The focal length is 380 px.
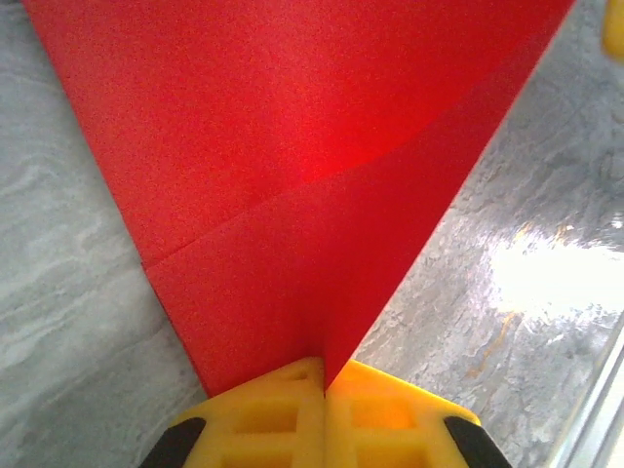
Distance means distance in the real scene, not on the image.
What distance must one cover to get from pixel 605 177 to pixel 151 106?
19.3 centimetres

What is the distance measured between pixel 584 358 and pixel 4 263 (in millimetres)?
222

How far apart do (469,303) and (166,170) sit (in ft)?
0.34

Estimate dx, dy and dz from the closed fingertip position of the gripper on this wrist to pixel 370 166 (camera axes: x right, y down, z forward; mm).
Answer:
(12, -52, 5)

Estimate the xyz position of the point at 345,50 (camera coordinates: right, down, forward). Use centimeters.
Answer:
(0.7, -4.4, 9.0)

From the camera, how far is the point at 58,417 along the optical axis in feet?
0.22

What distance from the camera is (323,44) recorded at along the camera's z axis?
3.41 inches

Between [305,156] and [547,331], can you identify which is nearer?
[305,156]

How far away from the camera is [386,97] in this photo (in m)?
0.10

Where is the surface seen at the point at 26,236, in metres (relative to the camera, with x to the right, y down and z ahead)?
(-0.047, 0.000, 0.062)

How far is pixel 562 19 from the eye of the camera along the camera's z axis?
0.459 feet

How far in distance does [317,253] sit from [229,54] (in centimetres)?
4.6

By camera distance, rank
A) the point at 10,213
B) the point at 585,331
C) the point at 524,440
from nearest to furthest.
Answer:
1. the point at 10,213
2. the point at 524,440
3. the point at 585,331

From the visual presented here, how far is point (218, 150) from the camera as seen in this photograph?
7.6 cm

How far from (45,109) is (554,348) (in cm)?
19.2

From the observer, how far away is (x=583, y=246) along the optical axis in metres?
0.17

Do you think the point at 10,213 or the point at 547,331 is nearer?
the point at 10,213

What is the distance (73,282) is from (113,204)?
15 millimetres

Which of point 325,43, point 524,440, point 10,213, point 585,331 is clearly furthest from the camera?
point 585,331

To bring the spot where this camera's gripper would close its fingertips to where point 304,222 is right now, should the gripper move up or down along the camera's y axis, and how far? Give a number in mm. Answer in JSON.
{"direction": "up", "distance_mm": 38}

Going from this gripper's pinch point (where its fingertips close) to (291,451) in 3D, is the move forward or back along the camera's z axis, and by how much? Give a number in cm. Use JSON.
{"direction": "back", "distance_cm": 3.7}

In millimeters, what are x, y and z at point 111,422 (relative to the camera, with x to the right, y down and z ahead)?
(-39, 36, 72)

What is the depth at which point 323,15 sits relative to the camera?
0.09m

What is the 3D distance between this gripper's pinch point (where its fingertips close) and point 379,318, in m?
0.02

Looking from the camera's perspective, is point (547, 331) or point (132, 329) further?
point (547, 331)

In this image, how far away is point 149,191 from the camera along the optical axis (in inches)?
2.78

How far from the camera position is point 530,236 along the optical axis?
144mm
